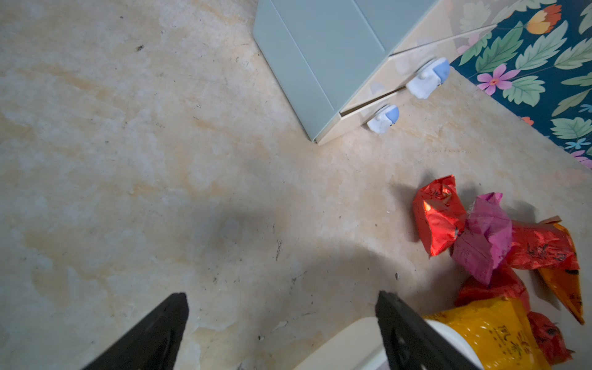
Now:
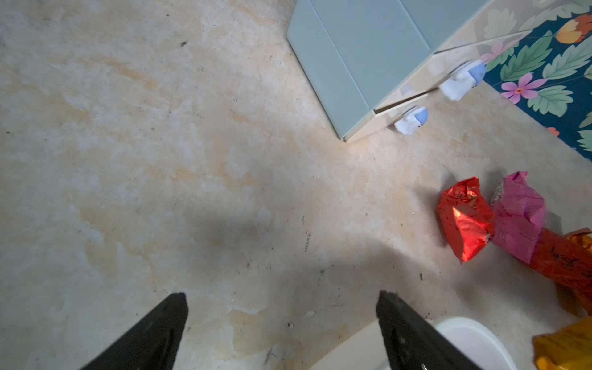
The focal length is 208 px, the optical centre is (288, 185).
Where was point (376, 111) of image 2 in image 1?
[341, 114]
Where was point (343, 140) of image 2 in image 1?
[314, 142]
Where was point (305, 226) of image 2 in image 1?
[275, 235]
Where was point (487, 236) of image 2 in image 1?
[455, 232]
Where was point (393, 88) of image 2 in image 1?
[355, 90]
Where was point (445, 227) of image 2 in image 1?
[417, 223]
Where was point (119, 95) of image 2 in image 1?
[68, 107]
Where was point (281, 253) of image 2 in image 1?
[251, 265]
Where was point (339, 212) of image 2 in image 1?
[312, 217]
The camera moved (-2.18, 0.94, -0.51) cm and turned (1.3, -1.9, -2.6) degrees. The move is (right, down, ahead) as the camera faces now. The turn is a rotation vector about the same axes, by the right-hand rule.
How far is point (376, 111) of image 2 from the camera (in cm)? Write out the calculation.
Match in image 1: (341, 114)
Lens distortion: small
Corrected for the turn = (341, 114) rotated by (-1.3, 1.9, 2.6) degrees = (351, 121)
Parallax in x = 351 − 376 = -25 px
Pixels from centre = 351 − 288 = 63 px
Depth = (focal length × move right − pixels from centre × move ahead) ÷ parallax = (208 × (-2.18) − 63 × (-0.51)) ÷ (-25) = (-453.44 − (-32.13)) ÷ (-25) = -421.31 ÷ (-25) = 16.9 cm
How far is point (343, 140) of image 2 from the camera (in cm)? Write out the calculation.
Match in image 1: (314, 142)
Lens distortion: small
Corrected for the turn = (314, 142) rotated by (-1.3, 1.9, 2.6) degrees = (323, 148)
Parallax in x = 323 − 343 = -20 px
Pixels from centre = 323 − 288 = 35 px
Depth = (focal length × move right − pixels from centre × move ahead) ÷ parallax = (208 × (-2.18) − 35 × (-0.51)) ÷ (-20) = (-453.44 − (-17.85)) ÷ (-20) = -435.59 ÷ (-20) = 21.8 cm
